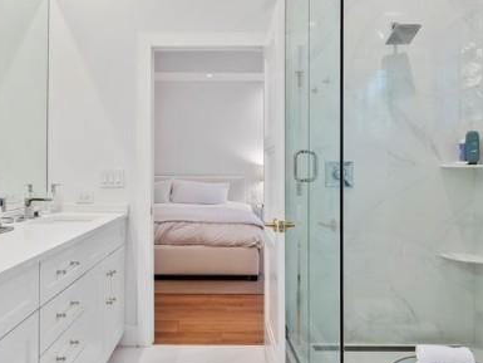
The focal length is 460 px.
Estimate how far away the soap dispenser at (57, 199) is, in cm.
304.2
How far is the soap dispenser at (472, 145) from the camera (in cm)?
254.7
